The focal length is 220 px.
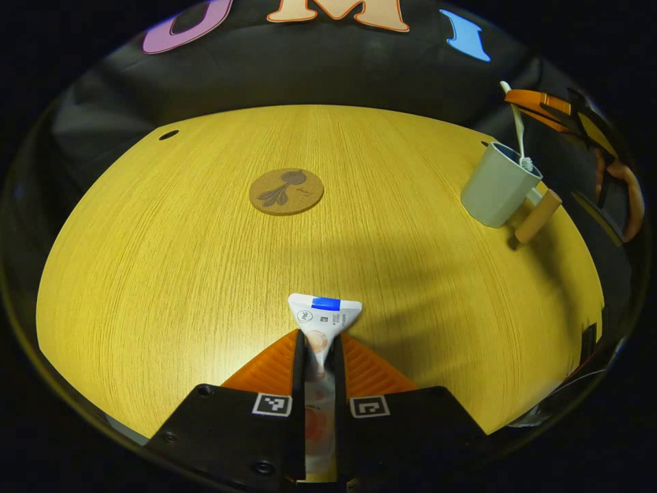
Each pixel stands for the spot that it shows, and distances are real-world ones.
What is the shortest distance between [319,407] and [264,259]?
14.0 centimetres

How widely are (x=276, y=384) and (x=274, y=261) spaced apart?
0.12m

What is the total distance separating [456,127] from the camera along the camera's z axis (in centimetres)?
49.2

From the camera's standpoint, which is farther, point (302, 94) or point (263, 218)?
point (302, 94)

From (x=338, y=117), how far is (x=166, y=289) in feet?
1.58

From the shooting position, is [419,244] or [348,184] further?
[348,184]

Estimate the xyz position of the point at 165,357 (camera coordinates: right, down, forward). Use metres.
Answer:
(-0.134, 0.104, 0.120)

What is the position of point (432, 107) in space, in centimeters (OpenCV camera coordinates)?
(30.4, -45.8, 46.2)

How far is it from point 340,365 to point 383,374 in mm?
24

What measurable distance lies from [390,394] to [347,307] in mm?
77

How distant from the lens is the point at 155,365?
11.4 centimetres

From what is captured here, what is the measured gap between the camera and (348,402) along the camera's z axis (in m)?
0.07

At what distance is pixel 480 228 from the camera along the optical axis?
22.9 cm

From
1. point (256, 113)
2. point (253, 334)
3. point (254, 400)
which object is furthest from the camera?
point (256, 113)

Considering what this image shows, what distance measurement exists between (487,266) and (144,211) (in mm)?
429

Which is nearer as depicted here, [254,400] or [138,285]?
[254,400]

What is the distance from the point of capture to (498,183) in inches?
6.95

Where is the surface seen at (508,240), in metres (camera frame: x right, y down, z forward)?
(0.243, -0.011, 0.222)

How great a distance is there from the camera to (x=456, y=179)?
0.29 m

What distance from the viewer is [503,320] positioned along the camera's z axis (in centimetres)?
15.8

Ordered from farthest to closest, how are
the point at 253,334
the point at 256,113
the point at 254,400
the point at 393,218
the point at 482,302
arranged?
1. the point at 256,113
2. the point at 393,218
3. the point at 482,302
4. the point at 253,334
5. the point at 254,400

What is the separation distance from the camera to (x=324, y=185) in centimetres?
25.2

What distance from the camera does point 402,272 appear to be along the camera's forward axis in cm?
18.7
